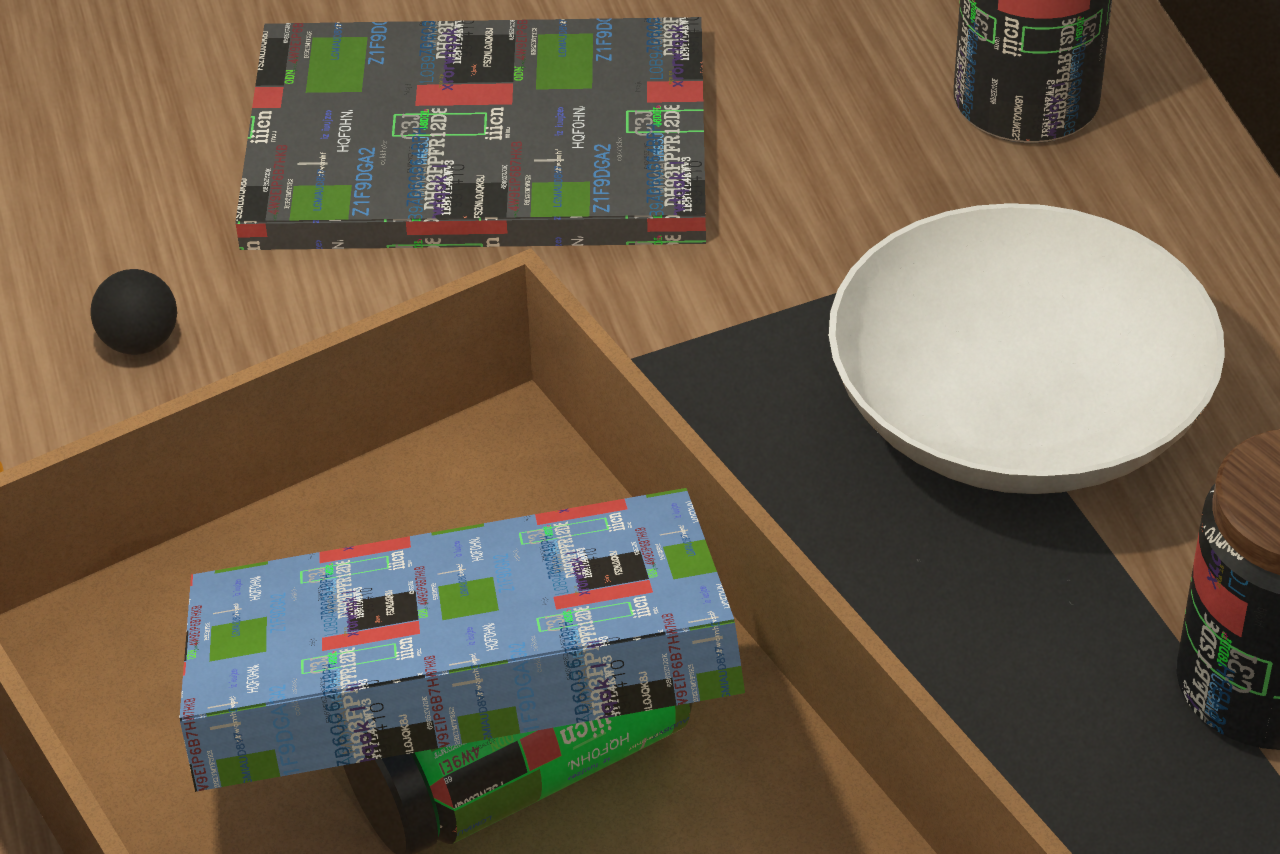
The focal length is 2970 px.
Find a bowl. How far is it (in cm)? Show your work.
Position in the image: (1025, 346)
Endpoints: (831, 348), (1223, 348)
Apparent size = 1223 - 831 = 392 px
True size ≈ 17.3 cm
Distance from the camera = focal length * true size / apparent size = 2970 * 17.3 / 392 = 131.1 cm
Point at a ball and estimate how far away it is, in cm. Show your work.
Position in the image: (133, 311)
Endpoints: (103, 281), (163, 341)
Apparent size = sqrt((163 - 103)^2 + (341 - 281)^2) = 85 px
True size ≈ 3.9 cm
Distance from the camera = focal length * true size / apparent size = 2970 * 3.9 / 85 = 136.3 cm
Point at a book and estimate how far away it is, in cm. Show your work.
Position in the image: (476, 135)
Endpoints: (248, 137), (703, 130)
Apparent size = sqrt((703 - 248)^2 + (137 - 130)^2) = 455 px
True size ≈ 22.6 cm
Distance from the camera = focal length * true size / apparent size = 2970 * 22.6 / 455 = 147.5 cm
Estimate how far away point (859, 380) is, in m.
1.330
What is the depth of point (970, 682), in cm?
124.0
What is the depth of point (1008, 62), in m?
1.445
